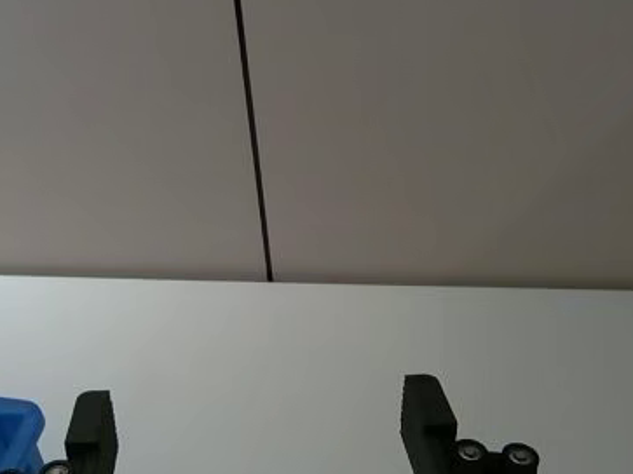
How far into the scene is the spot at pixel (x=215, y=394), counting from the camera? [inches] About 17.9 inches.
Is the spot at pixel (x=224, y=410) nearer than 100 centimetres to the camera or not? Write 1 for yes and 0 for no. 1
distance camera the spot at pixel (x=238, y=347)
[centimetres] Approximately 49.1 centimetres.
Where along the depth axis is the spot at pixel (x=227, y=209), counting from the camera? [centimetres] The depth is 52.2 centimetres.
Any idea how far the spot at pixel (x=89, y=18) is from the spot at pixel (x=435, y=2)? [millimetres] Approximately 223 millimetres.
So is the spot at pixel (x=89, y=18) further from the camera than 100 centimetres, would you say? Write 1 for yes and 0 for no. 0
